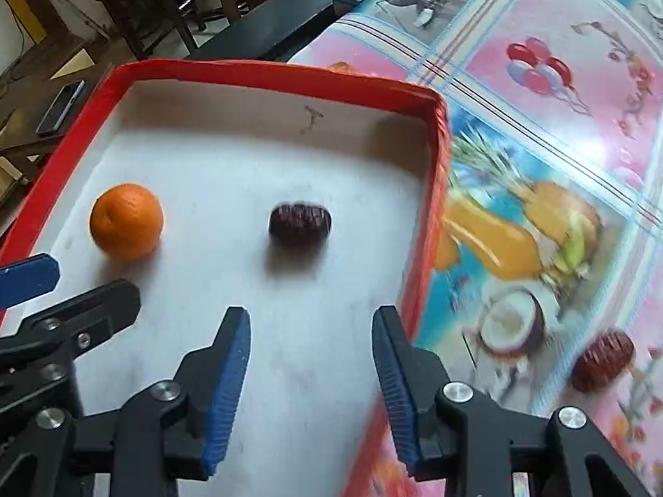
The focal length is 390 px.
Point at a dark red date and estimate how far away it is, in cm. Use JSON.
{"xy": [299, 222], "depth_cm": 16.1}
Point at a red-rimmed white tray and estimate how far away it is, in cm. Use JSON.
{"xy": [432, 208], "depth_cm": 14.2}
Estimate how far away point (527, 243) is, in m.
0.16
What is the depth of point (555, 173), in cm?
17.3
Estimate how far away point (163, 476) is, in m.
0.05
